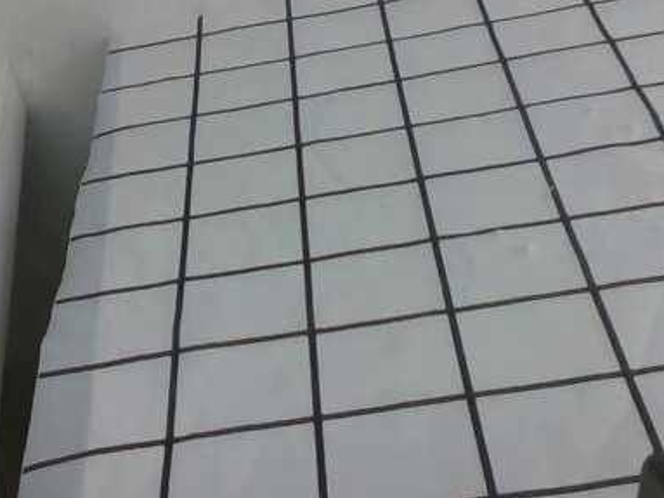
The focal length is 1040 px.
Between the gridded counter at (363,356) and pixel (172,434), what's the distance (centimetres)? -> The distance is about 7.1 cm.
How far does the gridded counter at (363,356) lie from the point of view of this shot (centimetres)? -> The camera is 36.6 cm from the gridded counter at (363,356).
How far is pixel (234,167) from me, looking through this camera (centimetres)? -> It's about 47.0 cm away.
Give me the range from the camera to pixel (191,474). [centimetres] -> Its depth is about 33.8 cm.
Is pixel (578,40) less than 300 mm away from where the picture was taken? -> Nope
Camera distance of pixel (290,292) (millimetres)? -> About 399 mm.
